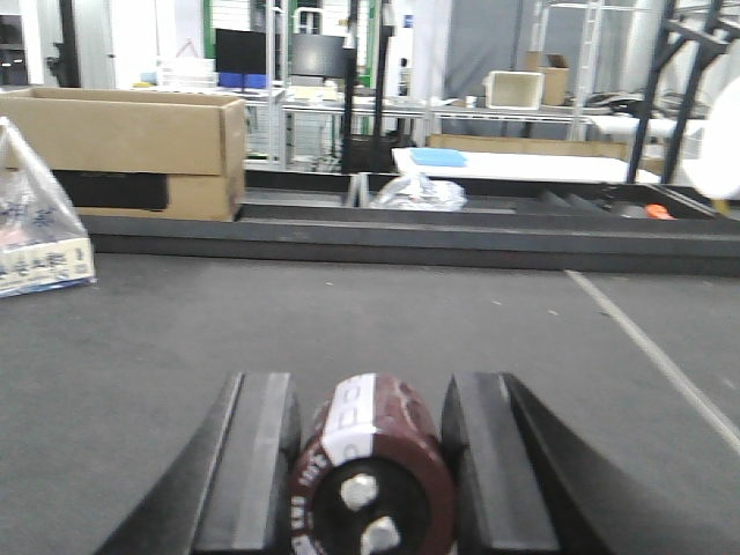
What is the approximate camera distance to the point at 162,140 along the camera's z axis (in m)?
1.056

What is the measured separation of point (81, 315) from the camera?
867 mm

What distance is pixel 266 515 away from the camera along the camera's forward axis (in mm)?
77

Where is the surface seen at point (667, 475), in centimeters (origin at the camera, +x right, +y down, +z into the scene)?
(31.1, 22.5, 59.6)

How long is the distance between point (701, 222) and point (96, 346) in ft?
4.299

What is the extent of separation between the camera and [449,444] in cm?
10.0

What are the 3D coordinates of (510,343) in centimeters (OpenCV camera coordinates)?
(21.0, 12.6, 84.2)

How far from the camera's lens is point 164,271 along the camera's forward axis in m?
1.038

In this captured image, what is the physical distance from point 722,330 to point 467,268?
0.429 meters

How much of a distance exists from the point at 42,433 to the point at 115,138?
0.606 m

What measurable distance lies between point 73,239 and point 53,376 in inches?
11.78

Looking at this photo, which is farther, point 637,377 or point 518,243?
point 518,243

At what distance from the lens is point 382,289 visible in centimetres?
100.5

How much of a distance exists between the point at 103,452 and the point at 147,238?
580 millimetres

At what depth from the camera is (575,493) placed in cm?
7.7

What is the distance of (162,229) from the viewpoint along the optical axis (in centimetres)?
108.4

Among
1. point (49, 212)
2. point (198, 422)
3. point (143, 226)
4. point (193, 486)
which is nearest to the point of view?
point (193, 486)

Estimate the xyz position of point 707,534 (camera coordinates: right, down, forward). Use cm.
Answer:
(4.2, 3.4, 7.0)

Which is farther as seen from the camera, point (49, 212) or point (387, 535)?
point (49, 212)

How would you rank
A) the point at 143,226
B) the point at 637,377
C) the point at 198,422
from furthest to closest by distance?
1. the point at 143,226
2. the point at 637,377
3. the point at 198,422

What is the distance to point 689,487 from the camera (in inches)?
22.89

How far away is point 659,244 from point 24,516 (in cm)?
107.9

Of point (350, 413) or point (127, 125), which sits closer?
point (350, 413)
